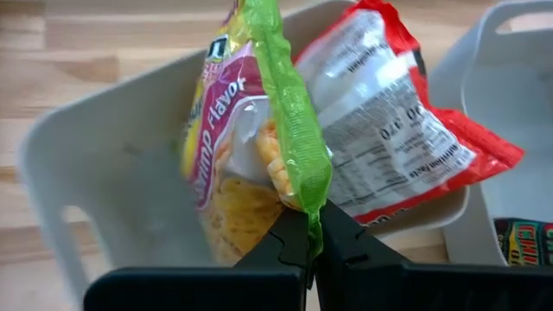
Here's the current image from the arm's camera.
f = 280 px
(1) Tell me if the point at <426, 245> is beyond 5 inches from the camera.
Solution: Yes.
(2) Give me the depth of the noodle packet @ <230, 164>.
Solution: 4.1 inches.
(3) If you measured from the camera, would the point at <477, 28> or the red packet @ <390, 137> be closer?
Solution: The red packet @ <390, 137>.
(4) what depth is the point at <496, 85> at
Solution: 9.6 inches.
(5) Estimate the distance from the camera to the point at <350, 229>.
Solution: 3.0 inches.
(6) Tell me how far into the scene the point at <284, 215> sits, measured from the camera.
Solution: 3.4 inches.
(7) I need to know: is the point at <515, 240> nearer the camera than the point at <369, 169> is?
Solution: No.
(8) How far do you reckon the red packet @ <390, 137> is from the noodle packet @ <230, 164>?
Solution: 3.1 inches.
